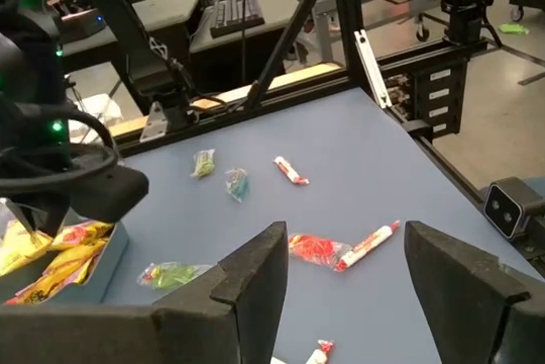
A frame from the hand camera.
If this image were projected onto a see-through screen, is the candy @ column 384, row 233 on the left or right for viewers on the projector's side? right
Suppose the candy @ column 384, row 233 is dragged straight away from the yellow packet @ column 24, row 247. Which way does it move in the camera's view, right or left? right
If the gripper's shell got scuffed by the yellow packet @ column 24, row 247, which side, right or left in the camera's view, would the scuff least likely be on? right
